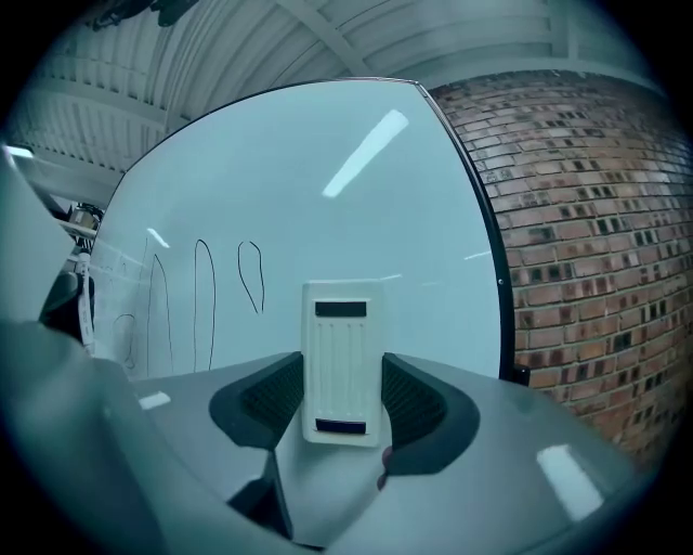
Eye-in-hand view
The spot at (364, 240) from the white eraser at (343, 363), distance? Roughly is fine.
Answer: 104 mm
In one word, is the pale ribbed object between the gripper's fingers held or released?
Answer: Held
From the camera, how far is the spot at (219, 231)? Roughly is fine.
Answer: 155 mm
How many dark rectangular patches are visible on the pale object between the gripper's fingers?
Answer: There are two dark rectangular patches.
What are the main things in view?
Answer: Whiteboard, brick wall, ceiling, gripper, pale ribbed object
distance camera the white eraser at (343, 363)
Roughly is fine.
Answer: 91 mm
